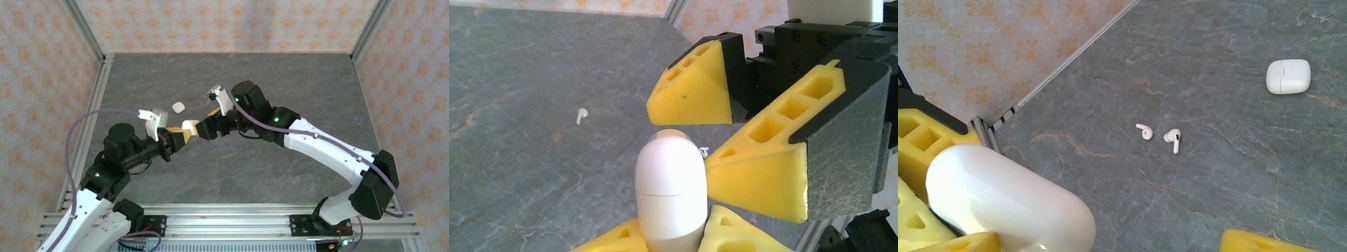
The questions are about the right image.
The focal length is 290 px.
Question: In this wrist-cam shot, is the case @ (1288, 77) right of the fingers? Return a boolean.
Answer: true

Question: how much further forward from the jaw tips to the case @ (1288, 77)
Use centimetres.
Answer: around 26.2 centimetres

